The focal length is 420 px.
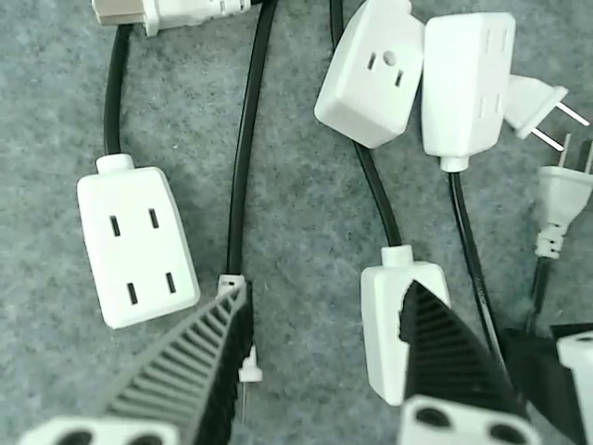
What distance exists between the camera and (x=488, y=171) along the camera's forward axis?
0.184 m

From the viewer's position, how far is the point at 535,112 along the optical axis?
17.4cm

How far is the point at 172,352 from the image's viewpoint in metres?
0.091

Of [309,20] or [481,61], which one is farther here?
[309,20]

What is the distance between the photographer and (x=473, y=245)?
178mm

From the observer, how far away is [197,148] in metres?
0.163

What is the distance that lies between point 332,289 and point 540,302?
3.74 inches

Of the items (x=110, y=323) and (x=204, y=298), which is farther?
(x=204, y=298)

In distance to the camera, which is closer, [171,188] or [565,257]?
[171,188]

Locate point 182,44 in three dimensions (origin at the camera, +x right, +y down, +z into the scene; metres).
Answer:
(-0.044, -0.069, 0.164)

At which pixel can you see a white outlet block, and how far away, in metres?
(137, 244), 0.134 metres

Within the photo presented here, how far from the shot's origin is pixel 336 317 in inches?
6.68

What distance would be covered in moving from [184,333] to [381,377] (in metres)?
0.085

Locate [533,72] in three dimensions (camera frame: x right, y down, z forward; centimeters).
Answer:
(10.8, -6.8, 19.0)

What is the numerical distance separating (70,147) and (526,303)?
7.76 inches

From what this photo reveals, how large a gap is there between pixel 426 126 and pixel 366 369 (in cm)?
10.0

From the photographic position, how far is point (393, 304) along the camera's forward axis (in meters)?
0.154

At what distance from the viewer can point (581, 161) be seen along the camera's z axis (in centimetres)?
19.2
